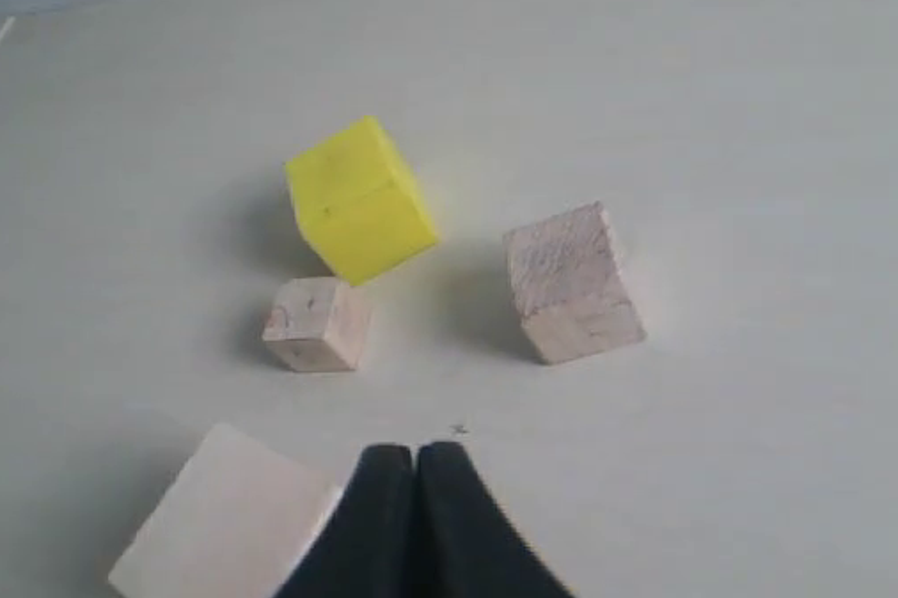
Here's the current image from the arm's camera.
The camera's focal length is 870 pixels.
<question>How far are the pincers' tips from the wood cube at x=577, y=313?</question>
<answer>About 29.3 centimetres.</answer>
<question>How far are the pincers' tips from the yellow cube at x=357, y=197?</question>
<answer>About 35.9 centimetres.</answer>
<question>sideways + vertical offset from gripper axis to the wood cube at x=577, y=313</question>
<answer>Right by 8.2 centimetres / down by 8.8 centimetres.</answer>
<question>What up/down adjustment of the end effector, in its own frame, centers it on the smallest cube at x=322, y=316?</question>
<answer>Down by 11.6 centimetres.</answer>
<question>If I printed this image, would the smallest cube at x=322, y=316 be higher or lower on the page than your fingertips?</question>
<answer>Higher.</answer>
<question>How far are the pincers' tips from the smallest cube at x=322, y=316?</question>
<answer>About 35.2 centimetres.</answer>
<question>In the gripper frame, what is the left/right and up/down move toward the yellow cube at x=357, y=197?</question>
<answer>Left by 2.2 centimetres / down by 5.7 centimetres.</answer>
